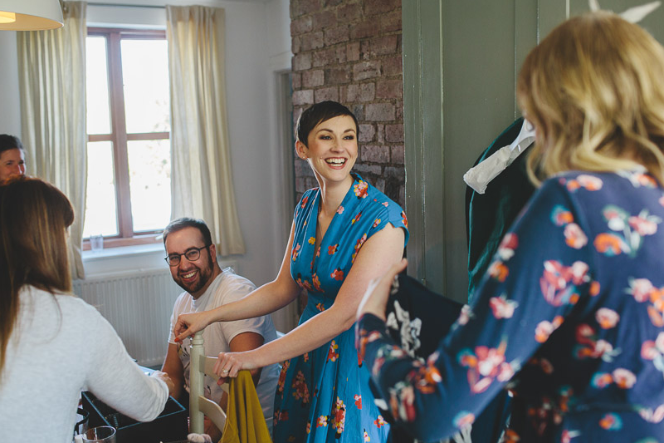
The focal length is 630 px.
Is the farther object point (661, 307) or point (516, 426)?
point (516, 426)

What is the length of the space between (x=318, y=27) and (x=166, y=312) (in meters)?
2.64

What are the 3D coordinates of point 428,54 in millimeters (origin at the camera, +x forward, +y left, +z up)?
(1863, -287, 495)

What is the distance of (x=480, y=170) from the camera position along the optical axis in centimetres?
155

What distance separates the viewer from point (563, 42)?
815 millimetres

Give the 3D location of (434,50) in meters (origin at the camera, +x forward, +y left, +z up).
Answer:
(1.84, -0.30, 0.50)

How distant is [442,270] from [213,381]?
1.01m

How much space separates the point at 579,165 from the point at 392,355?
0.36 meters

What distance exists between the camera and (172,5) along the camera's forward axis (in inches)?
188

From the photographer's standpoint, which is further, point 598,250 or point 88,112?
point 88,112

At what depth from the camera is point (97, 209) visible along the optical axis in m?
4.93

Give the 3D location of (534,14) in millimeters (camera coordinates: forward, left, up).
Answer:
(1518, -491, 500)

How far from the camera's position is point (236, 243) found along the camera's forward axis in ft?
16.9

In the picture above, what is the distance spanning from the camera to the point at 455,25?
1.77 m

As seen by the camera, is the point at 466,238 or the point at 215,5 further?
the point at 215,5

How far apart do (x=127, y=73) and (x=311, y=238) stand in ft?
11.6

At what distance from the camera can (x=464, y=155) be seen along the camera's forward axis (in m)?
1.78

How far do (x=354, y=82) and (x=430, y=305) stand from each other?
2105 mm

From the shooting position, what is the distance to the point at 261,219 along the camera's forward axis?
17.5 feet

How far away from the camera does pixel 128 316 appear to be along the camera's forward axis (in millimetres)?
4755

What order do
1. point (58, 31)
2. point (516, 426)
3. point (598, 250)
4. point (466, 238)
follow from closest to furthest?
1. point (598, 250)
2. point (516, 426)
3. point (466, 238)
4. point (58, 31)

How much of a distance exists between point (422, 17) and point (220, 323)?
1.31 metres

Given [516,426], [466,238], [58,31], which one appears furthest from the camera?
[58,31]
